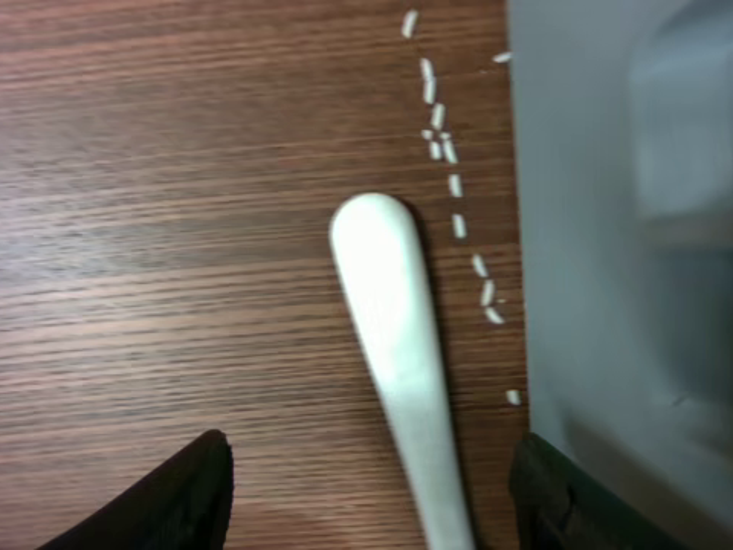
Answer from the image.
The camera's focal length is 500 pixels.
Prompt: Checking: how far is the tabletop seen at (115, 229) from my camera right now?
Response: about 13.8 cm

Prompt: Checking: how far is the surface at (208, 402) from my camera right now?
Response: about 13.9 cm

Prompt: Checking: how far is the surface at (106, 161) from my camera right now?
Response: about 13.8 cm

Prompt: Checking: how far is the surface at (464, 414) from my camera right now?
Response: about 13.7 cm

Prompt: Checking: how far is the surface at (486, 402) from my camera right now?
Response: about 13.6 cm

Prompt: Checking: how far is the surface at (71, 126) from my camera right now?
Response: about 13.8 cm

